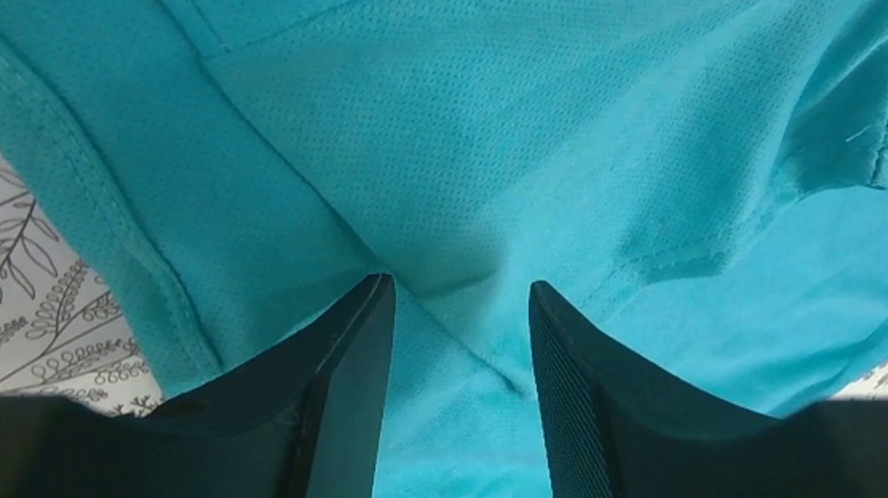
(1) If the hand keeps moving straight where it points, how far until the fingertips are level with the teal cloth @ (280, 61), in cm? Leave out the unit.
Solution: 1.2
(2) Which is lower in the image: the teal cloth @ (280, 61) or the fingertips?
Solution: the fingertips
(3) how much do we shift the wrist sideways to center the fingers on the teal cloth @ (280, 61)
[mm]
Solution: 32 left
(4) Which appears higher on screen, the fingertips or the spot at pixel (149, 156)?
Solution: the spot at pixel (149, 156)
